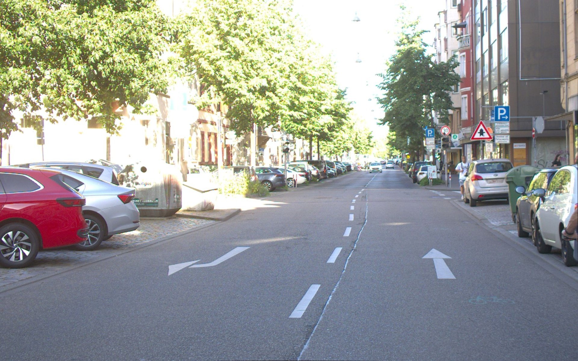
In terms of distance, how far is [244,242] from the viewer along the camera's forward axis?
20.4m

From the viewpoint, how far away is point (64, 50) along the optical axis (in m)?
26.5

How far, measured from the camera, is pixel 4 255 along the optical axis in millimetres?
14841

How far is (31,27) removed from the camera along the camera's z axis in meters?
23.1

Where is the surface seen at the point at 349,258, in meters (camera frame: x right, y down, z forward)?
(1.02, 1.34, 16.88)

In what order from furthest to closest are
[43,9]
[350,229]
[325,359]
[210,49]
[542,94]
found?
[542,94], [210,49], [350,229], [43,9], [325,359]

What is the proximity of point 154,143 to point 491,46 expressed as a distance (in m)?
33.9

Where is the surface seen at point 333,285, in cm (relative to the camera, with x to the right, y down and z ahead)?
(59, 138, 1326)

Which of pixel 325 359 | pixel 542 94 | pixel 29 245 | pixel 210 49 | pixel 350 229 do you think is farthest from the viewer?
pixel 542 94

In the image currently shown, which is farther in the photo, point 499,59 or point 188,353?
point 499,59

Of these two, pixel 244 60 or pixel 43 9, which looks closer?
pixel 43 9

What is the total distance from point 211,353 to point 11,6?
54.4ft

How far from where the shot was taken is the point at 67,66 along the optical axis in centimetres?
2446

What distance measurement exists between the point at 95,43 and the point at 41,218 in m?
10.2

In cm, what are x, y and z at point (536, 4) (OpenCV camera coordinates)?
(1446, -994, 5981)

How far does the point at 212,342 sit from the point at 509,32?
59.9m

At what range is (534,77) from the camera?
59.9 m

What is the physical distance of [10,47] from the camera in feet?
75.0

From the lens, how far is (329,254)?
17.7 meters

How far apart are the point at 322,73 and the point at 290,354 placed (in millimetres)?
66117

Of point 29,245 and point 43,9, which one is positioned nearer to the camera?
point 29,245

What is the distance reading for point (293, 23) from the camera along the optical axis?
204 feet

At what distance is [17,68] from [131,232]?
7.08 m
